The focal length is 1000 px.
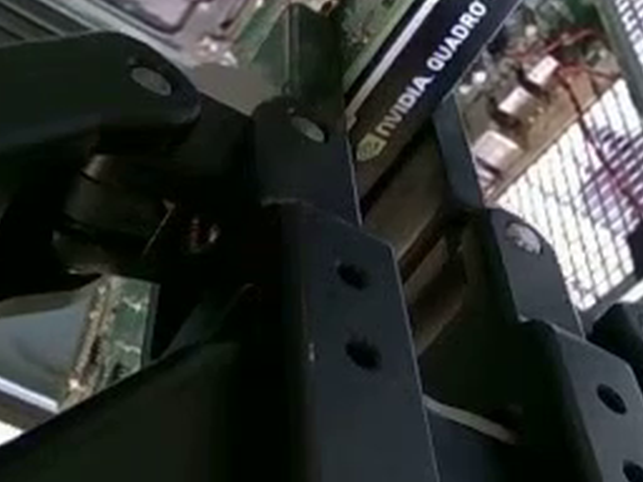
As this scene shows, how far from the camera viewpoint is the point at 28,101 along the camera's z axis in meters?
0.09

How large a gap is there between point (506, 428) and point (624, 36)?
0.27 metres

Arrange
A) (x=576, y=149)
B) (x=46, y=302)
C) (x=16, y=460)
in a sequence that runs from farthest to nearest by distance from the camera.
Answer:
(x=576, y=149)
(x=46, y=302)
(x=16, y=460)

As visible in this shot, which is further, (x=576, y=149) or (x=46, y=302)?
(x=576, y=149)

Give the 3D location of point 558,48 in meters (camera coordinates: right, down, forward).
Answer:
(0.094, -0.076, 0.388)

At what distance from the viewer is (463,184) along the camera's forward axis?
13.0 cm

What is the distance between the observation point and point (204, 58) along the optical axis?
40.8 cm

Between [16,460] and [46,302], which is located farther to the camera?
[46,302]

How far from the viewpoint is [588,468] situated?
0.08m

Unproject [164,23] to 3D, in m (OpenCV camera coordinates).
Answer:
(-0.064, -0.089, 0.398)

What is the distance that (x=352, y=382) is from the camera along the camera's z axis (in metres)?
0.08

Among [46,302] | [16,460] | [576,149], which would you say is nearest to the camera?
[16,460]

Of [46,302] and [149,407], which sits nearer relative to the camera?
[149,407]

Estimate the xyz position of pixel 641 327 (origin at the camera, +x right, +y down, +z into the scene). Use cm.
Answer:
(3.6, 1.0, 11.3)

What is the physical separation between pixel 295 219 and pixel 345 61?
0.140 ft

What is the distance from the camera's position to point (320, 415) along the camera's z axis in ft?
0.24

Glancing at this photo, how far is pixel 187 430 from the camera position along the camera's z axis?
0.08 meters

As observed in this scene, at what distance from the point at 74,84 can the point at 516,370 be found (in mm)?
52

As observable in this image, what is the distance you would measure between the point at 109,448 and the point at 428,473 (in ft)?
0.07

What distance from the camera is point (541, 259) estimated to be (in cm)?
11.7

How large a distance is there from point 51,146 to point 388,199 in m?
0.05

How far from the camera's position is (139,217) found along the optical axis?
11.0 cm

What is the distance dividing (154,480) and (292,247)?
0.03m
